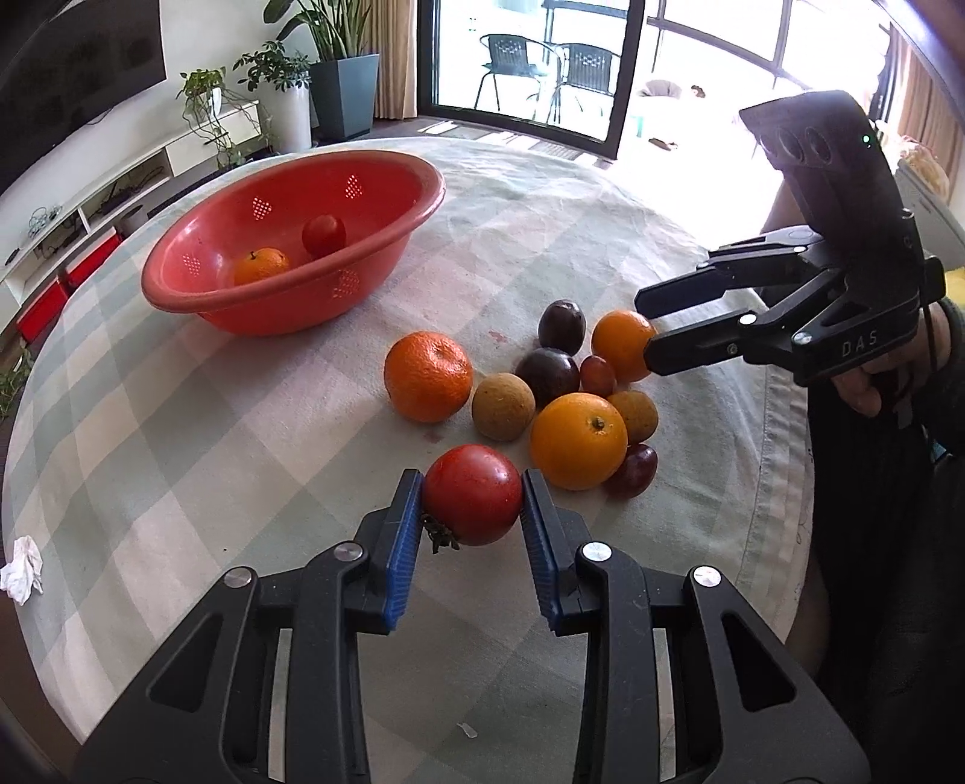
If they were matching objects, which would take up fewer pixels in this wrist-camera shot, the mandarin seen at (260, 266) or the red tomato seen at (474, 502)?
Answer: The mandarin.
Should I advise someone starting from the red tomato seen at (474, 502) to search to the right in the image for the mandarin seen at (260, 266)?
Answer: No.
For someone standing across from the camera and looking straight back at it, is the red tomato seen at (474, 502) to the left or right of the mandarin seen at (260, 266)?
Answer: Left.
When painting this scene from back to front, would the mandarin seen at (260, 266) be painted before the red tomato seen at (474, 502)?
Answer: Yes.
A scanner reads this picture one horizontal line at a time, beginning with the bottom line. Which of the mandarin seen at (260, 266) or the red tomato seen at (474, 502) does it reach first?
Answer: The red tomato.
